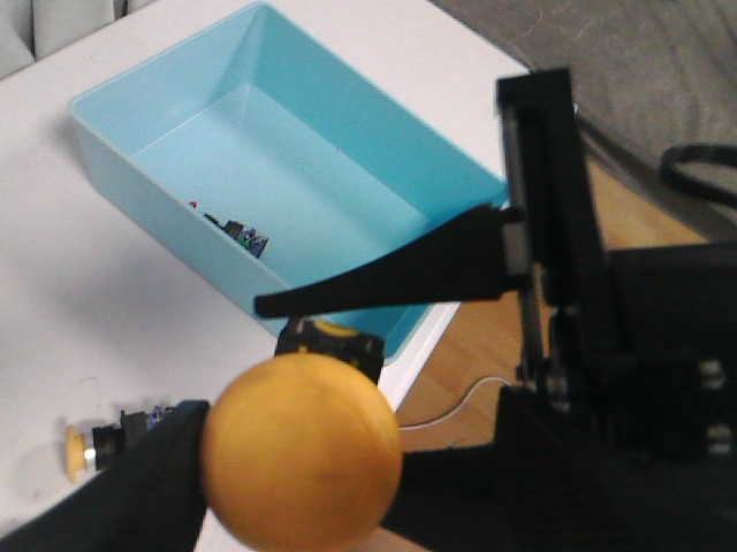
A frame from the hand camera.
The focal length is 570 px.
[request] Depth-wise, which is further back, the spot at (x=419, y=161) or the spot at (x=553, y=168)?
Options: the spot at (x=419, y=161) | the spot at (x=553, y=168)
[reply] the spot at (x=419, y=161)
[request] Of the spot at (x=218, y=75) and the spot at (x=16, y=449), which has the smaller depth?
Options: the spot at (x=218, y=75) | the spot at (x=16, y=449)
[reply] the spot at (x=16, y=449)
[request] Please estimate how far the spot at (x=275, y=21) lies from the spot at (x=530, y=100).
Options: 1.026 m | 2.227 m | 0.218 m | 0.473 m
[reply] 0.473 m
[request] please estimate depth for the spot at (x=275, y=21)
Options: 0.159 m | 0.302 m | 1.082 m | 0.571 m
[reply] 0.571 m
